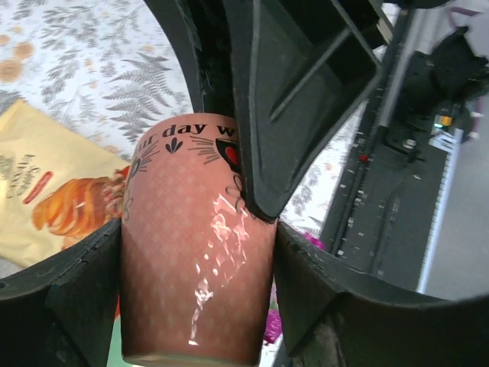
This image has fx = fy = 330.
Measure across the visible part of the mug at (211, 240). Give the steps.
Real size ≈ 5.5 cm
Edges: (122, 238), (273, 242)
Size in pixels = √((273 − 122)² + (242 − 238)²) = 151 px
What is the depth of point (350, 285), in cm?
7.7
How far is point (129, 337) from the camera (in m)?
0.104
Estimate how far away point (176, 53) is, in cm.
15.1
